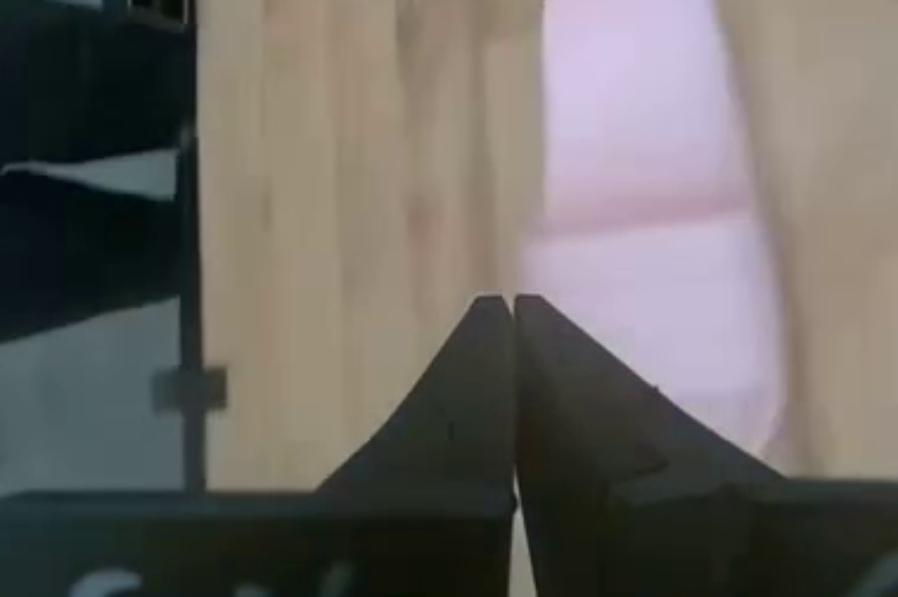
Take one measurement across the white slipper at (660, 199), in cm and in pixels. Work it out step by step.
Real size: about 9.3 cm
Edge pixels: (537, 225), (751, 180)
Size in the image = sqrt((751 - 537)^2 + (225 - 180)^2) = 219 px
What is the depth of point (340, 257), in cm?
43.6
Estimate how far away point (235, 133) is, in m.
0.48
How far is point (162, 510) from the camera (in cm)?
3.5
